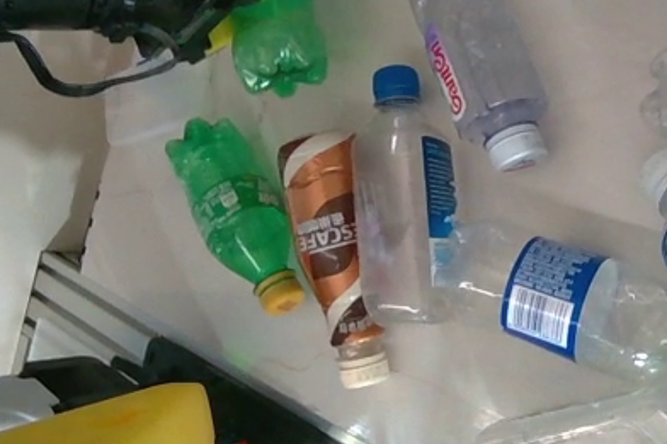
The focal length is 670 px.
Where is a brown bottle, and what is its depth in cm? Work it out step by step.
Position in the image: (313, 164)
Opposite edges: (313, 134), (353, 388)
Size in the image = √((353 - 313)² + (388 - 134)²) = 257 px
Actual size ≈ 16.3 cm
Distance from the camera = focal length × actual size / size in the image = 670 × 16.3 / 257 = 42.5 cm
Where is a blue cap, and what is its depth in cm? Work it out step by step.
Position in the image: (397, 79)
Opposite edges: (372, 86), (420, 81)
Size in the image = √((420 - 372)² + (86 - 81)²) = 48 px
Actual size ≈ 3.1 cm
Distance from the camera = focal length × actual size / size in the image = 670 × 3.1 / 48 = 43.3 cm
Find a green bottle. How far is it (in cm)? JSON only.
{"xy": [242, 222], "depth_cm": 46.6}
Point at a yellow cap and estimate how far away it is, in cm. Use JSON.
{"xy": [279, 291], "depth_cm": 45.9}
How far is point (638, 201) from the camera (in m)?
0.370
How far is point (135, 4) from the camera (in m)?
0.361
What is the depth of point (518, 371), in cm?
39.6
